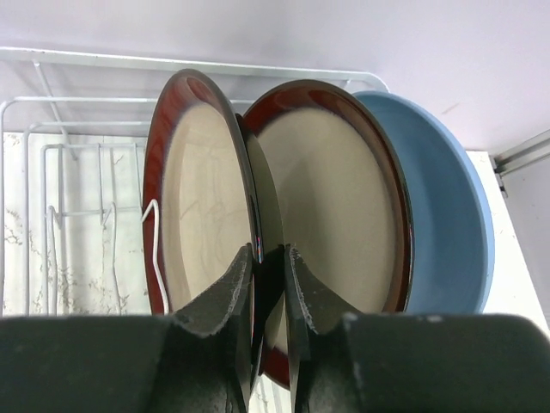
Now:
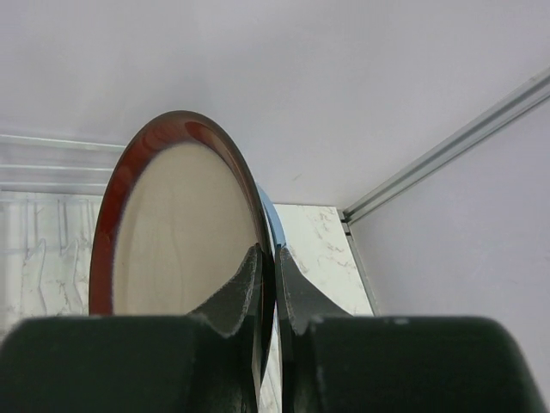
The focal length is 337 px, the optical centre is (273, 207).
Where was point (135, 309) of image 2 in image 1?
hidden
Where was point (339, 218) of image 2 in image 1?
[491, 166]
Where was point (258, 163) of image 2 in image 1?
[401, 87]
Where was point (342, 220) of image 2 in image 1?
[494, 170]
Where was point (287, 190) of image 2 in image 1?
hidden
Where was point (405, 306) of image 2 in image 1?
out of view
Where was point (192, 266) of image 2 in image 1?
hidden
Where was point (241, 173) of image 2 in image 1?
moved
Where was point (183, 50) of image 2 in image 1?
out of view
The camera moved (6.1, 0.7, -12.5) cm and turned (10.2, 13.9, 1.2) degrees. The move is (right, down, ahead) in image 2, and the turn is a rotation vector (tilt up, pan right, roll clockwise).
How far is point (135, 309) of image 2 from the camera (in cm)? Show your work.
Match in image 1: hidden, so can't triangulate
Depth ≈ 24.4 cm
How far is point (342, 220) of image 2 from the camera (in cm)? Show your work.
Match in image 1: (494, 170)
Lens distortion: small
Corrected for the turn = (494, 170) rotated by (-10.2, -13.9, -1.2) degrees = (391, 228)
Parallax in x = 391 - 342 = 49 px
Pixels from centre = 391 - 273 = 118 px
Depth = (focal length * move right - pixels from centre * move ahead) / parallax = (337 * 6.1 - 118 * (-12.5)) / 49 = (2055.7 - (-1475)) / 49 = 3530.7 / 49 = 72.1 cm
